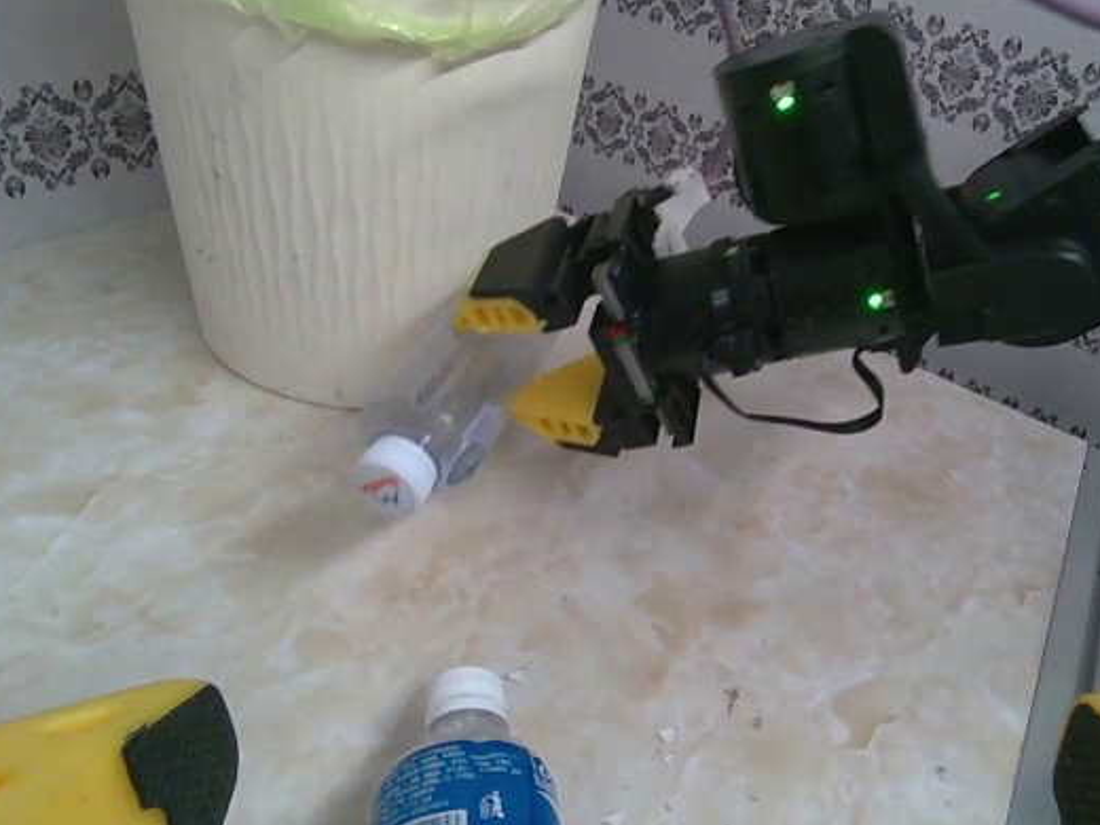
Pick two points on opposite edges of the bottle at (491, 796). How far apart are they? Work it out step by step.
True span ≈ 5.9 cm
Edge pixels: (377, 796), (555, 796)
Apparent span = 555 - 377 = 178 px
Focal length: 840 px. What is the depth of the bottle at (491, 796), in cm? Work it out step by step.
Depth = focal length × true span / apparent span = 840 × 5.9 / 178 = 27.8 cm
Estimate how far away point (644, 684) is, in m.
0.39
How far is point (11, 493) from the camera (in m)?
0.41
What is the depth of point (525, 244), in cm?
37.3
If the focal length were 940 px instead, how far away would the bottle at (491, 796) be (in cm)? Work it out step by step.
Depth = focal length × true span / apparent span = 940 × 5.9 / 178 = 31.2 cm
